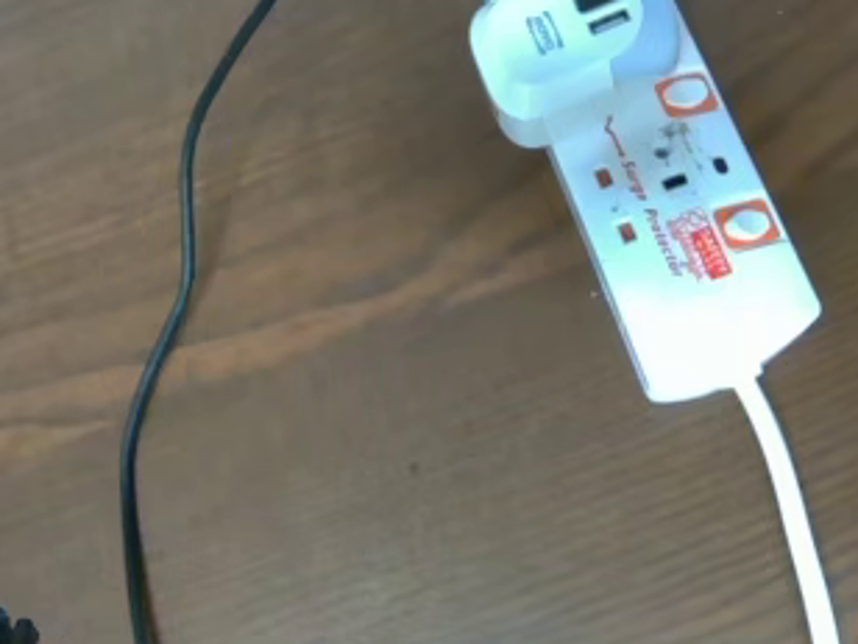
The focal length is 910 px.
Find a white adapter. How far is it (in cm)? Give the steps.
Location: (600, 82)
Edges: (646, 389), (818, 304)
Size in the image = sqrt((818 - 646)^2 + (389 - 304)^2) = 192 px
Physical size ≈ 6.5 cm
Depth = focal length * physical size / size in the image = 910 * 6.5 / 192 = 30.8 cm
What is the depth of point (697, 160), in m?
0.323
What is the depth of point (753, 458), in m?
0.316
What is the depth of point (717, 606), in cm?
30.6
